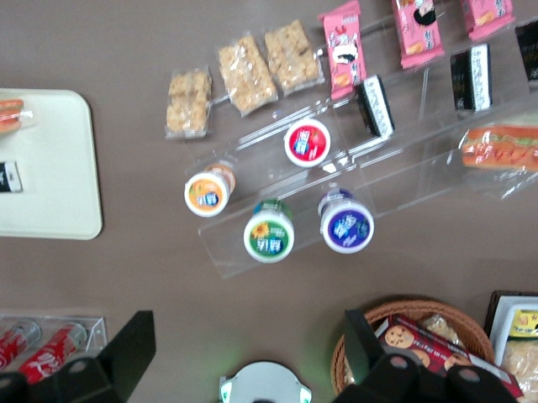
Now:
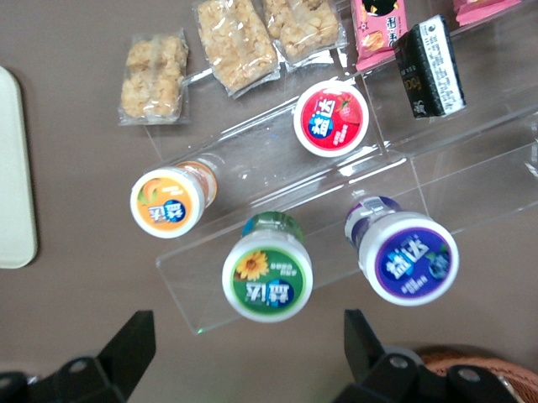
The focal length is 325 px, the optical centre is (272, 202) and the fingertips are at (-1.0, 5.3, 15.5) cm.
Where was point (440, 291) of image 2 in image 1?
[364, 244]
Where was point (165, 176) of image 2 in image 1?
[206, 178]
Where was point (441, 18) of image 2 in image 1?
[378, 76]
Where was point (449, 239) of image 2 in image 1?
[368, 215]
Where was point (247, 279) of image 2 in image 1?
[257, 237]
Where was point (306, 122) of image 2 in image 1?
[292, 145]
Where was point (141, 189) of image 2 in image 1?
[191, 185]
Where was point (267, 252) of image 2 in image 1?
[268, 223]
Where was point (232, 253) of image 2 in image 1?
[248, 224]
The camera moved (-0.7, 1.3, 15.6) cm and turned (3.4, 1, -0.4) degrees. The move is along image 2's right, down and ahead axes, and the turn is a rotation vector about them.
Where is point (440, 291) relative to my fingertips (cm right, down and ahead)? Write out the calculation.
In image 1: (364, 244)
Lens distortion: small
Without the rotation = (364, 244) rotated by (-3.4, -1, 0.4) degrees = (358, 264)
Shift in x = 358 - 440 = -82 px
Pixels from centre = 358 - 272 = 86 px
Depth = (focal length × move right - pixels from centre × move ahead) / shift = (325 × (-0.7) - 86 × 15.6) / (-82) = (-227.5 - 1341.6) / (-82) = -1569.1 / (-82) = 19.1 cm
Right of the camera = (x - centre x) × depth / focal length = (440 - 272) × 19.1 / 325 = 9.9 cm
Down from the camera = (y - centre y) × depth / focal length = (291 - 202) × 19.1 / 325 = 5.2 cm
From the fingertips = (right, down, depth) - fingertips = (9.9, 5.2, 19.1) - (-1.0, 5.3, 15.5) = (10.9, -0.1, 3.6) cm
Would the fingertips close on that exact spot? no
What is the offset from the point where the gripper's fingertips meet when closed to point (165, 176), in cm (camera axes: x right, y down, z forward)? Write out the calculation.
In image 1: (206, 178)
Lens distortion: small
Without the rotation = (206, 178) rotated by (-3.4, -1, 0.4) degrees = (200, 197)
Shift in x = 200 - 165 = 35 px
Pixels from centre = 200 - 272 = -72 px
Depth = (focal length × move right - pixels from centre × move ahead) / shift = (325 × (-0.7) - (-72) × 15.6) / 35 = (-227.5 - (-1123.2)) / 35 = 895.7 / 35 = 25.6 cm
Right of the camera = (x - centre x) × depth / focal length = (165 - 272) × 25.6 / 325 = -8.4 cm
Down from the camera = (y - centre y) × depth / focal length = (176 - 202) × 25.6 / 325 = -2.0 cm
From the fingertips = (right, down, depth) - fingertips = (-8.4, -2.0, 25.6) - (-1.0, 5.3, 15.5) = (-7.4, -7.3, 10.1) cm
Would the fingertips close on that exact spot? no
